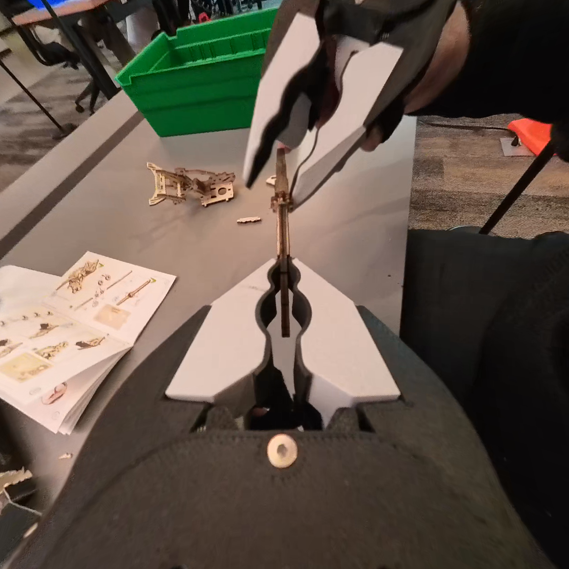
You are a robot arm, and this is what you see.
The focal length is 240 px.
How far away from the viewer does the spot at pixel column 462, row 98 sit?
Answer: 20.6cm, roughly.
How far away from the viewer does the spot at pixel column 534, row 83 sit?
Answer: 19.2cm, roughly.
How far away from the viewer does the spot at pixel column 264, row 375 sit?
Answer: 7.1cm, roughly.
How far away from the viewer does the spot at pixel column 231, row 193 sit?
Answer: 34.5cm, roughly.
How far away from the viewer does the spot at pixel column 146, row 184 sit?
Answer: 40.8cm, roughly.
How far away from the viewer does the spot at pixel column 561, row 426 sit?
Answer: 14.7cm, roughly.
